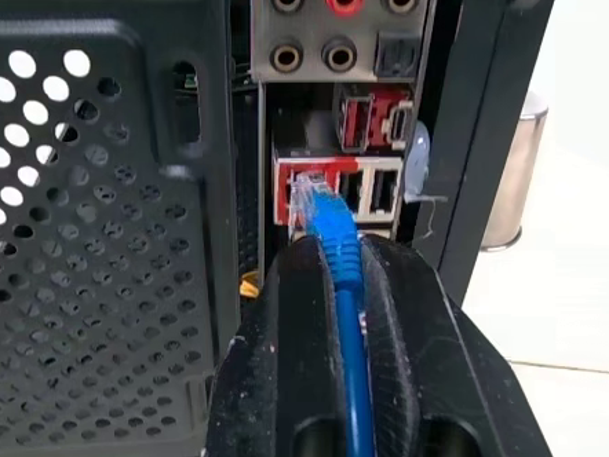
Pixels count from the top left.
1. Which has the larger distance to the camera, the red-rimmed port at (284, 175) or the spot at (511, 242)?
spot at (511, 242)
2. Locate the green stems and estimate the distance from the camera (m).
No green stems visible.
